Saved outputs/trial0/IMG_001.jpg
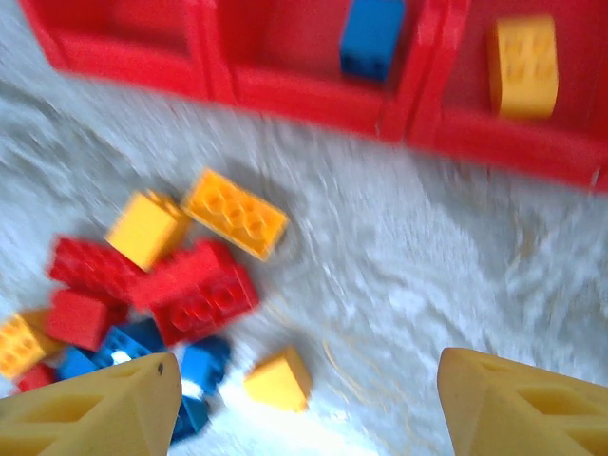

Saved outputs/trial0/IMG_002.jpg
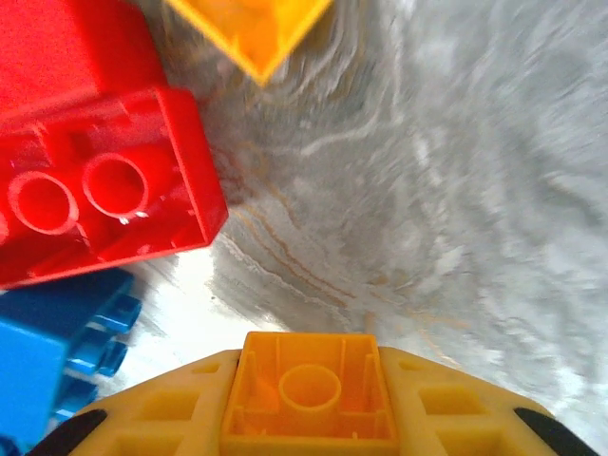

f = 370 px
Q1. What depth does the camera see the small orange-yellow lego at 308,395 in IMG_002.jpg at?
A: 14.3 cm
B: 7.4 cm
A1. B

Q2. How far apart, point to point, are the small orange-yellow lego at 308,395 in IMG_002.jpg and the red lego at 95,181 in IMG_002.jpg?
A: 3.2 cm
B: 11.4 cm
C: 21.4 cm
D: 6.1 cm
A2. D

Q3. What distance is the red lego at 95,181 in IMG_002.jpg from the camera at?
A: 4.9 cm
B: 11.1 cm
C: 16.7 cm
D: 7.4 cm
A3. D

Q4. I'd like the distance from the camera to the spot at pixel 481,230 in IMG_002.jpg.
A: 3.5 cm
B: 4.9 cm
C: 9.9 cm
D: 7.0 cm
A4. C

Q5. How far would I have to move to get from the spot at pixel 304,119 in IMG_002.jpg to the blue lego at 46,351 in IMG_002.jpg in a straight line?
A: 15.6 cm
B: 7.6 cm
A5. B

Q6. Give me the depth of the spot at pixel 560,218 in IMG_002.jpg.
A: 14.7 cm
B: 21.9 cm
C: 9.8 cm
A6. C

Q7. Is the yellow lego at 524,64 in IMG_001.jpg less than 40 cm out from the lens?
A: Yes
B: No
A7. A

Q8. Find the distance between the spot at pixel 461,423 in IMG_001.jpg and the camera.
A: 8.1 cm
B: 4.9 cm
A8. A

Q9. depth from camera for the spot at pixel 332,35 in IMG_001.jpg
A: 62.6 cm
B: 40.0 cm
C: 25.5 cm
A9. C

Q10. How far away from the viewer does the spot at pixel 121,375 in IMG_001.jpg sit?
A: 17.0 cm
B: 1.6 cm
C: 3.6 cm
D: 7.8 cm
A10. D

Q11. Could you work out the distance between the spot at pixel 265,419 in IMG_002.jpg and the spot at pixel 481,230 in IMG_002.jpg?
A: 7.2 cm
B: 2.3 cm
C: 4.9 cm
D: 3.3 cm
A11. A

